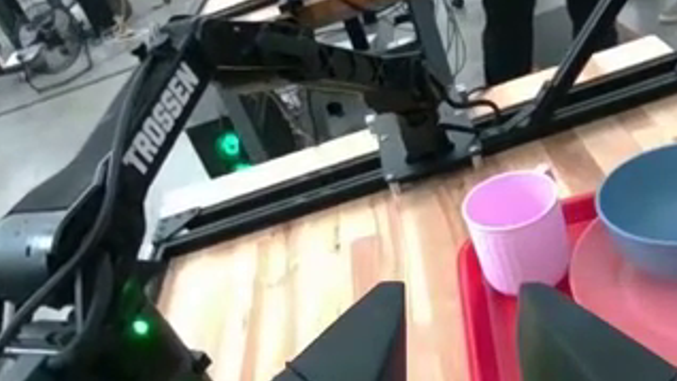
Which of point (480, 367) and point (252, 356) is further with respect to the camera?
point (252, 356)

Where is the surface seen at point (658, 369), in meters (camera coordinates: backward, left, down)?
(-0.072, -0.035, 0.020)

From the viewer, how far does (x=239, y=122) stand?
2161mm

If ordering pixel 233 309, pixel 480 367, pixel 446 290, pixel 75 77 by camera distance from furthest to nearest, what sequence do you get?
pixel 75 77
pixel 233 309
pixel 446 290
pixel 480 367

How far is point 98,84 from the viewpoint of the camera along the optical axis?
5.072 m

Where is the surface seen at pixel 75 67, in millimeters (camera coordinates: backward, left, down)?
(-5589, 2025, -959)

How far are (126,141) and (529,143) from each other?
55.1 cm

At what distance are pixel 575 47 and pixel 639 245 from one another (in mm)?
365

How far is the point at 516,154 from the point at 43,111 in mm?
4753

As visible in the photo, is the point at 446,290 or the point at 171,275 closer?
the point at 446,290

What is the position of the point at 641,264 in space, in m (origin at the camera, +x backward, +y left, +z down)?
(-0.541, -0.249, 0.061)

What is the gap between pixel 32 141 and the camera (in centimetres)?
453.4

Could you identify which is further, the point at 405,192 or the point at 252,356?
the point at 405,192

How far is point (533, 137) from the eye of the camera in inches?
33.82

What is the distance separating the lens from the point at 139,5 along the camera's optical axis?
5811 millimetres

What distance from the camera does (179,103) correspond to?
491 millimetres

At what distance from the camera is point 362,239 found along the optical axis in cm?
82.0

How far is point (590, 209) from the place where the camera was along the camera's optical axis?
2.218 feet

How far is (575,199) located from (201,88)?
15.38 inches

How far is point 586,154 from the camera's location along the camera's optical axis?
793mm

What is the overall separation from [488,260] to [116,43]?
18.267 ft

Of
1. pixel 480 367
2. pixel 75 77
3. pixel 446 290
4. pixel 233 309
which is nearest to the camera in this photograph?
pixel 480 367

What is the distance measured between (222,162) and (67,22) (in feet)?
12.989
